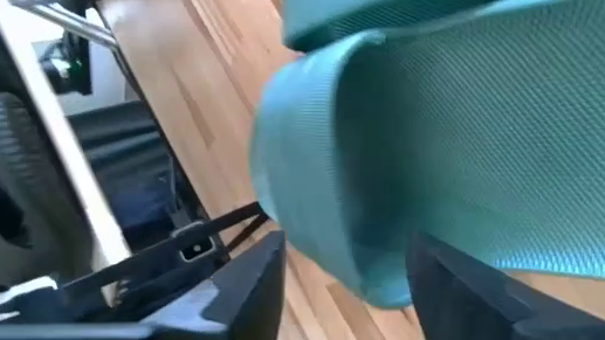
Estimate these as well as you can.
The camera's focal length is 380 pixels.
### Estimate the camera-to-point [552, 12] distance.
9.2 centimetres.

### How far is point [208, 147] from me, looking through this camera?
43.7 centimetres.

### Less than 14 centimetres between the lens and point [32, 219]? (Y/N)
N.

